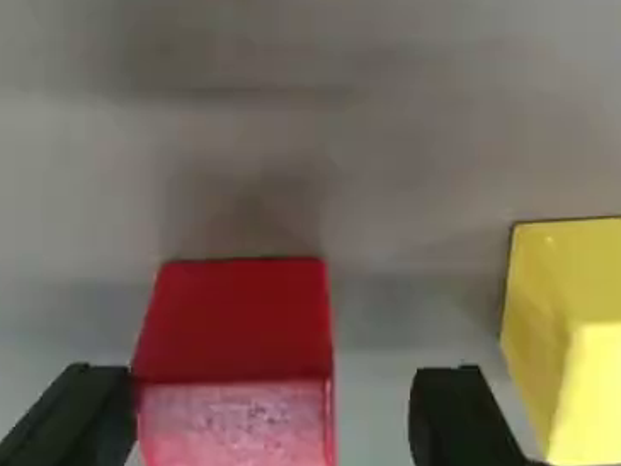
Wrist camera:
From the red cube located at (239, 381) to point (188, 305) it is 3.3 cm.
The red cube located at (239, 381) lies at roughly 15.1 cm from the camera.
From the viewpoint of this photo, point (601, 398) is 16.4 cm away.
